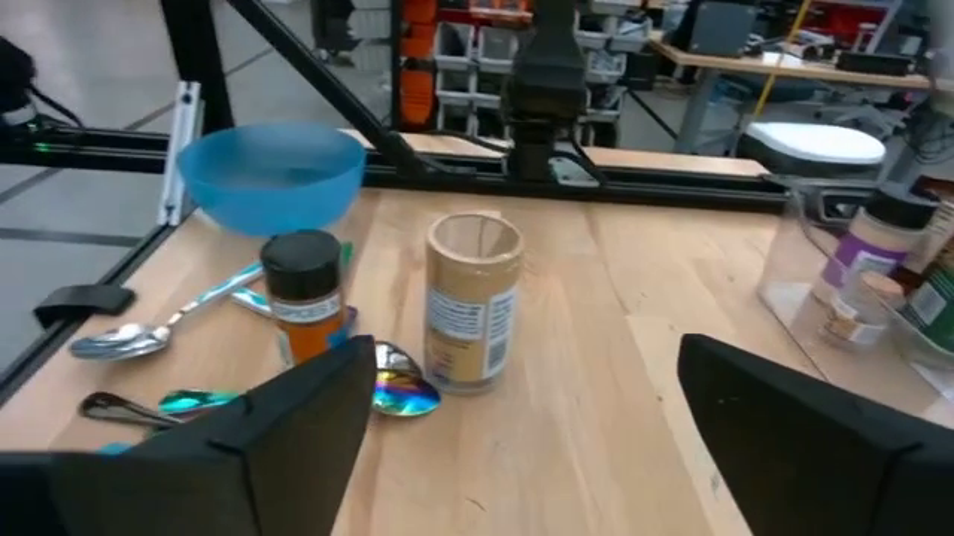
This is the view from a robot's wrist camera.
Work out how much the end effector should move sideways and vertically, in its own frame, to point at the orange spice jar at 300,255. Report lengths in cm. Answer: left 10.9 centimeters, then down 3.0 centimeters
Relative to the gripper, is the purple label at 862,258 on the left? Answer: no
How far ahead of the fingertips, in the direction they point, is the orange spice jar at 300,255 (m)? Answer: 0.154 meters
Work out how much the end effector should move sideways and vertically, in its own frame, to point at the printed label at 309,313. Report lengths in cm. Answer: left 10.6 centimeters, then down 6.2 centimeters
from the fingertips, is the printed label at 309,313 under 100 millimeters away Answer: no
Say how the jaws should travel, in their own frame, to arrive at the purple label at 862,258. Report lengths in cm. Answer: right 30.2 centimeters, then down 7.3 centimeters, then forward 27.3 centimeters
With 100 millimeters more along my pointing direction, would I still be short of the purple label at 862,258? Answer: yes
